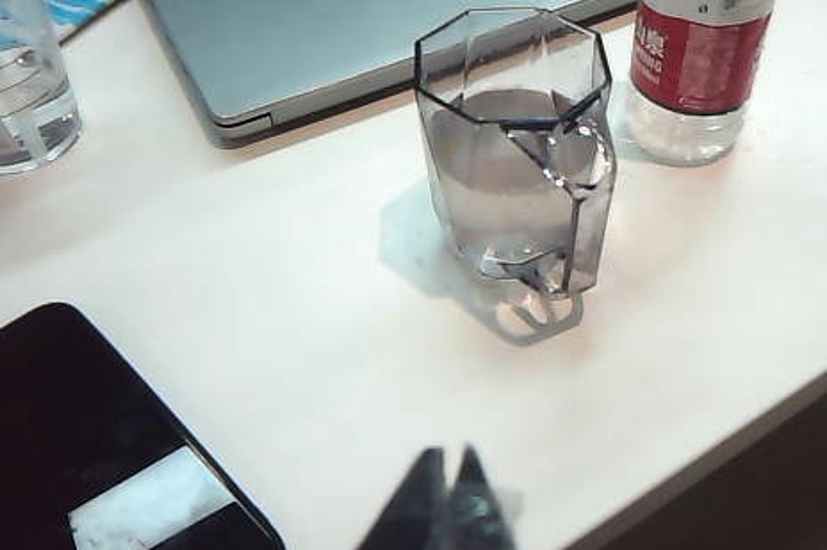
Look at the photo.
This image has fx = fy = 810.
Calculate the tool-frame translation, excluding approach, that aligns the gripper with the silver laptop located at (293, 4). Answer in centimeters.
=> left 13.8 centimeters and down 7.8 centimeters
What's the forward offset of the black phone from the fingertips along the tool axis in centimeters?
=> 13.0 centimeters
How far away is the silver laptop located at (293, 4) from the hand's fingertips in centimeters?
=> 44.0 centimeters
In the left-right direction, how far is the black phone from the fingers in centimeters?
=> left 15.3 centimeters
